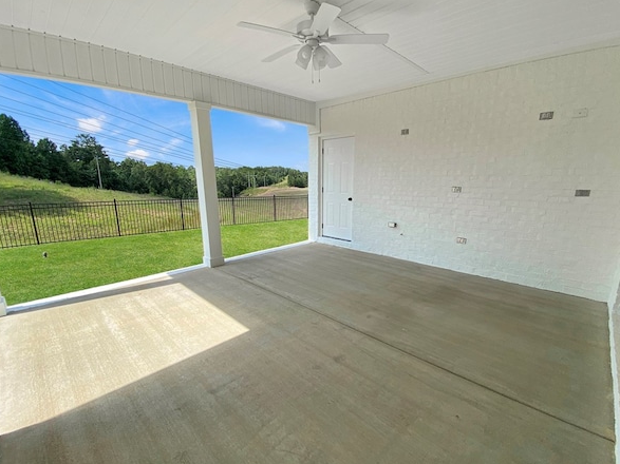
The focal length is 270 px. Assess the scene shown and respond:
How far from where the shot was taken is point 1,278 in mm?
4478

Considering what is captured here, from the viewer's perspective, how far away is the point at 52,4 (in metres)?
2.35

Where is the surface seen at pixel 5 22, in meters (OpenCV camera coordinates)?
(-2.77, -1.91, 2.60)

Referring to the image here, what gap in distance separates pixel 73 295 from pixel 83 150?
8.33 m

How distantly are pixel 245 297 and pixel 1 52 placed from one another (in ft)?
10.8

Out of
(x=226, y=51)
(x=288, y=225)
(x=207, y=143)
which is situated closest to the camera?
(x=226, y=51)

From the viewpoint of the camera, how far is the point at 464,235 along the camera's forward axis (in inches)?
156

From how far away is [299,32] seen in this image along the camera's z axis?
2.33 m

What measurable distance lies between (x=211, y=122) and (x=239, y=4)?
2.06m

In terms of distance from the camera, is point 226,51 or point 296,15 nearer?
point 296,15

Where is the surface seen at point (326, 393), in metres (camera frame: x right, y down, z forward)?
(0.11, 1.05, 1.72)

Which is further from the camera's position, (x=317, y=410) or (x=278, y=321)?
(x=278, y=321)

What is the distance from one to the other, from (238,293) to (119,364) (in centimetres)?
141

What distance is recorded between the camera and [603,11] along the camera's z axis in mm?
2270

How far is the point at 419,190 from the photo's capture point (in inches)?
172

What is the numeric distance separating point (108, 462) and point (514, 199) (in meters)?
4.52

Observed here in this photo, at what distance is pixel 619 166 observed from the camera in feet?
9.25

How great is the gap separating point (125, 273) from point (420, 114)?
581 centimetres

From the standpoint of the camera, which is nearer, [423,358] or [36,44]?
[423,358]

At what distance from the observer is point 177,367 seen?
200 cm

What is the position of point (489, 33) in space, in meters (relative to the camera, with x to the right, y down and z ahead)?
(1.77, -1.96, 2.70)

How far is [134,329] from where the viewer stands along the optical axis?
2529 millimetres

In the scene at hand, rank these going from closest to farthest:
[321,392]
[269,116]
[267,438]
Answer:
[267,438], [321,392], [269,116]
